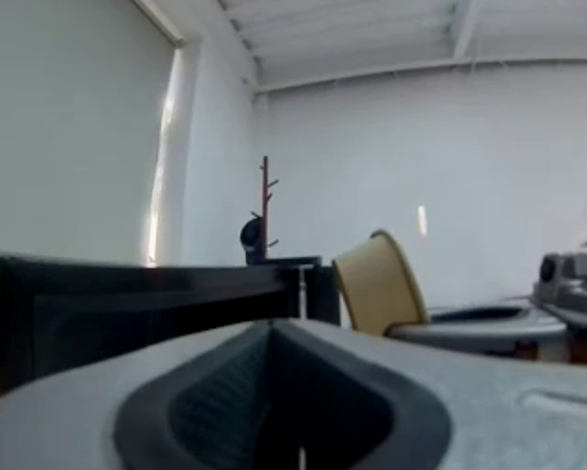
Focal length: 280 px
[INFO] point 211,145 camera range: 172 cm.
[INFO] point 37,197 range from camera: 80 cm.
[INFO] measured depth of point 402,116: 224 cm.
